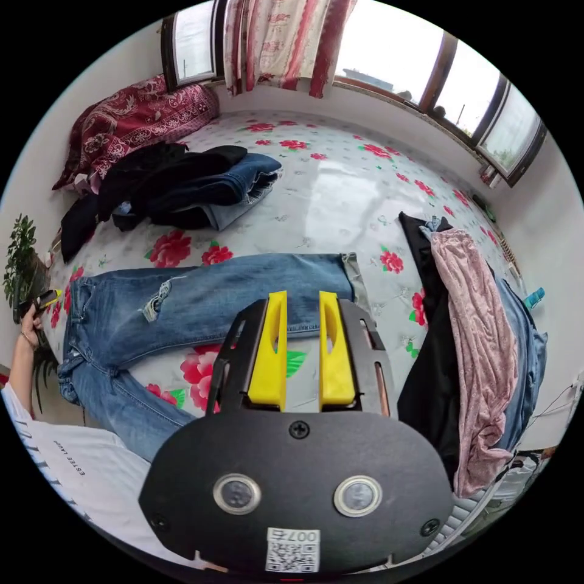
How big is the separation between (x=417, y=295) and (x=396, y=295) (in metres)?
0.073

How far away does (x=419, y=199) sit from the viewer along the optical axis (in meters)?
0.565

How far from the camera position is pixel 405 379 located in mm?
306

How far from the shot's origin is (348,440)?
0.040 metres

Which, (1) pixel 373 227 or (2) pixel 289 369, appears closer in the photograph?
(2) pixel 289 369

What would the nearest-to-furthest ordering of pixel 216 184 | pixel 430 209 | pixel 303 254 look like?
pixel 216 184
pixel 303 254
pixel 430 209

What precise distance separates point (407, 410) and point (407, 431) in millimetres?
362

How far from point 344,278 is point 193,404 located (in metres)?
0.408

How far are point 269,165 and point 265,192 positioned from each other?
0.100 meters

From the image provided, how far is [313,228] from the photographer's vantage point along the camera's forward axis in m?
0.426

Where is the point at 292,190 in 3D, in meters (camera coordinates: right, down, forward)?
(0.000, -0.345, 0.482)

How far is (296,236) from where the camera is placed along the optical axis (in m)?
0.412

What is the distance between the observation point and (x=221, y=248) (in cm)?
38.6

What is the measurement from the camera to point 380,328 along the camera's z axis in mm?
343

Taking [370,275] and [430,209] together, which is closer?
[370,275]

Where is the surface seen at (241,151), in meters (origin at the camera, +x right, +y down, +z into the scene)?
(-0.126, -0.365, 0.322)

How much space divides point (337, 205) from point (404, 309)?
35.7 cm

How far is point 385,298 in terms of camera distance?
370 millimetres

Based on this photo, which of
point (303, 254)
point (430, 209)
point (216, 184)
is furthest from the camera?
point (430, 209)

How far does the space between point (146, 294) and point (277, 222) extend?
1.220ft

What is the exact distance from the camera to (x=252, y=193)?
0.391m

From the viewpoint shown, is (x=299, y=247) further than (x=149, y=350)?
Yes

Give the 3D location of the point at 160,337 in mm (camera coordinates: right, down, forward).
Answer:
(-271, 81, 282)
